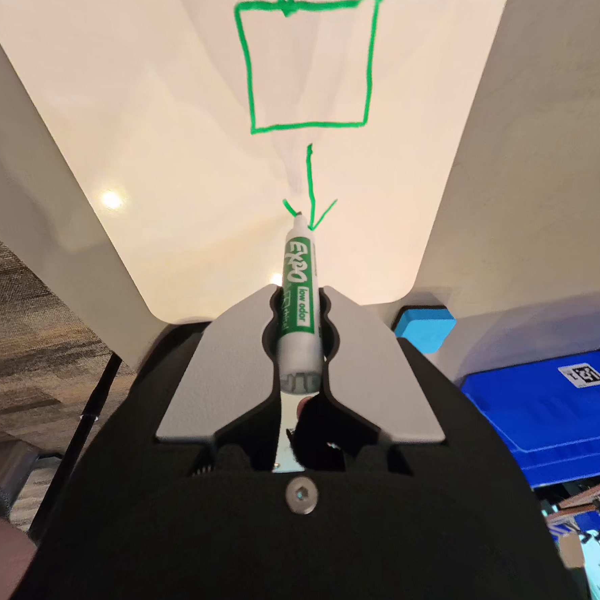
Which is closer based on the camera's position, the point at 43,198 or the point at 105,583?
the point at 105,583

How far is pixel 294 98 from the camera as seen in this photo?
14.6 centimetres

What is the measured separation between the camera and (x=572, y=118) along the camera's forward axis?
0.559ft

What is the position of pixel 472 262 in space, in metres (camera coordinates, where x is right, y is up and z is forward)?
(0.151, 0.033, 0.236)

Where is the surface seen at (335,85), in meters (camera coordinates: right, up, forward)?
(0.019, 0.112, 0.145)

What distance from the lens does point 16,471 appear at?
1.678 meters

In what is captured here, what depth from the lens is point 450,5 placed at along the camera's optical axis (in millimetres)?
131

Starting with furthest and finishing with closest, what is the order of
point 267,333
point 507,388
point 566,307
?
1. point 507,388
2. point 566,307
3. point 267,333

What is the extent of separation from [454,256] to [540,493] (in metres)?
3.645

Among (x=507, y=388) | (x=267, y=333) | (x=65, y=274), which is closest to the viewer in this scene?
(x=267, y=333)

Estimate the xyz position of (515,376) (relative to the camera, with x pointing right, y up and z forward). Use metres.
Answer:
(0.282, -0.101, 0.350)

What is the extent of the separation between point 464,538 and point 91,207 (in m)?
0.221

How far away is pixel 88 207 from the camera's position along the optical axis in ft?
0.554

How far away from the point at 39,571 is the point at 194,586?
0.027m

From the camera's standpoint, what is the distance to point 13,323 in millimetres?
1141

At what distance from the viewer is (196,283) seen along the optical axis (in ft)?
0.704

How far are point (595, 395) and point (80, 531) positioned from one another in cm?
47.7

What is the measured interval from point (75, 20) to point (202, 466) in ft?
0.602

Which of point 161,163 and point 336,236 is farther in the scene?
point 336,236

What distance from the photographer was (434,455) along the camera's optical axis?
59mm

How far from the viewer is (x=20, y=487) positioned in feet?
5.562

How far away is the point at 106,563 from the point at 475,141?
9.34 inches
